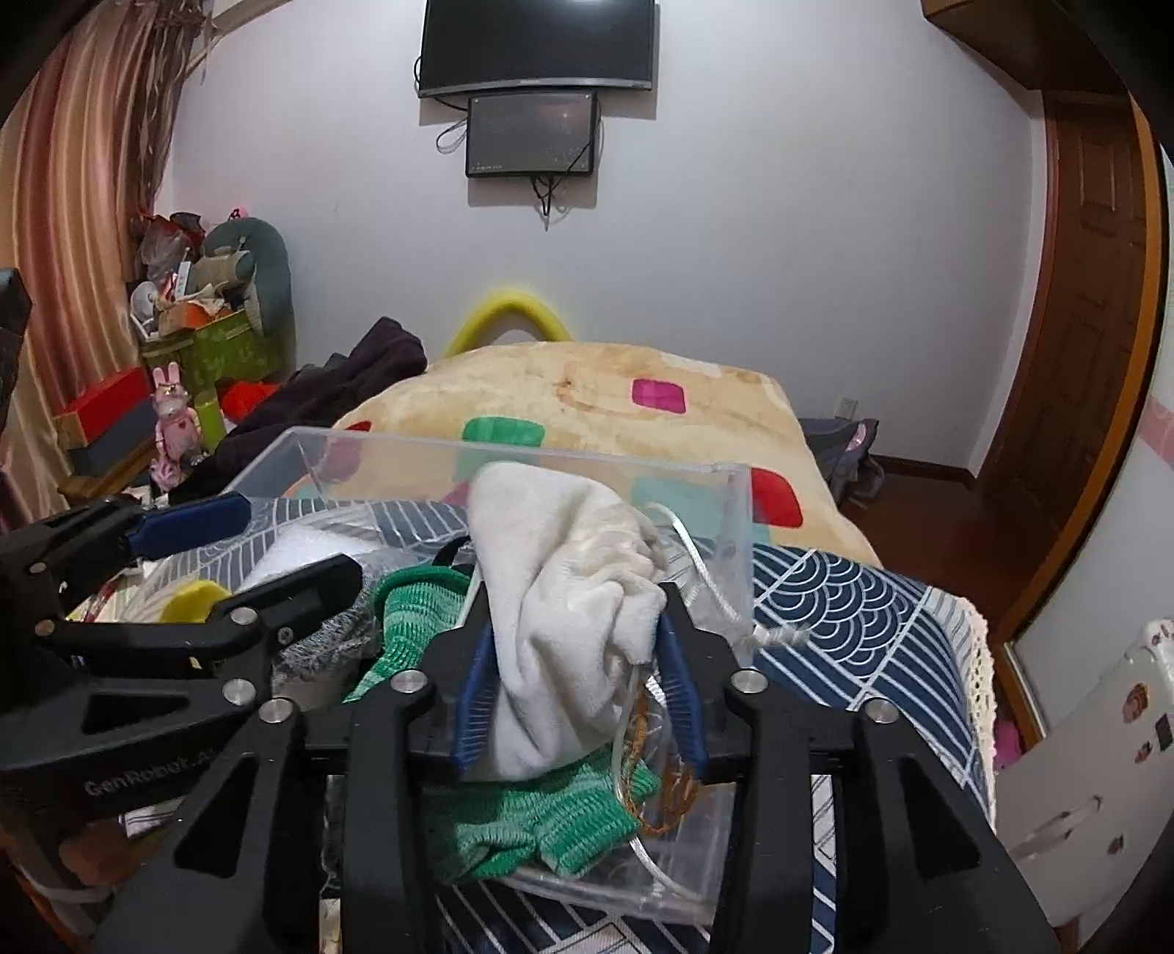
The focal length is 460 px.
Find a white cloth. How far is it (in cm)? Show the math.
Pixel: (572, 564)
Opposite edges: (492, 621), (657, 617)
Size in pixels = sqrt((657 - 492)^2 + (621 - 617)^2) = 165 px
Actual size ≈ 3.7 cm
Distance = focal length * actual size / size in pixels = 460 * 3.7 / 165 = 10.3 cm
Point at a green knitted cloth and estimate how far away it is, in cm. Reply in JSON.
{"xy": [564, 816], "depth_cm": 8.0}
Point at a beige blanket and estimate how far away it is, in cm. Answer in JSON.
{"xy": [569, 395], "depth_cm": 66.3}
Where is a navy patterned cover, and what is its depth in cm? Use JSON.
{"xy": [886, 634], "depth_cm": 18.3}
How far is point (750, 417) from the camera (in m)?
0.677
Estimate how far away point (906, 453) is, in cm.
160.8
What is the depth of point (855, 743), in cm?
6.0
